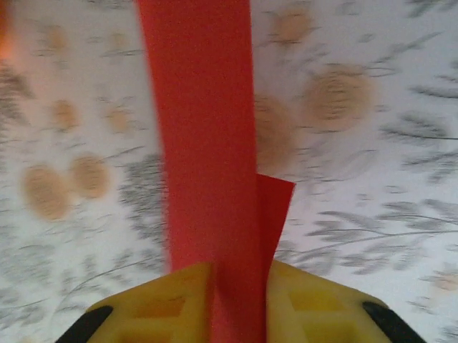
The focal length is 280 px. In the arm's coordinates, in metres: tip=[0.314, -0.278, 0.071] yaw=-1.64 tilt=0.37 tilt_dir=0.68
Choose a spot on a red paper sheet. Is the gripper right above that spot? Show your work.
Red paper sheet: pixel (197, 39)
Going straight down, the gripper lands at: (262, 218)
Offset right in the image ≈ -0.029 m
Offset up in the image ≈ 0.088 m
Image right, in the arm's axes = (cos(yaw), sin(yaw)) = (cos(-1.64), sin(-1.64)) = (-0.069, -0.998)
Image up, in the arm's axes = (-sin(yaw), cos(yaw)) = (0.998, -0.069)
Move = offset right × image right + offset up × image up = -0.029 × (-0.069, -0.998) + 0.088 × (0.998, -0.069) = (0.090, 0.023) m
Goal = tip + move = (0.314, -0.278) + (0.090, 0.023) = (0.404, -0.255) m
Distance to move = √(0.090² + 0.023²) = 0.093 m
Lined up (within 0.02 m)? 0.093 ≥ 0.02, so no
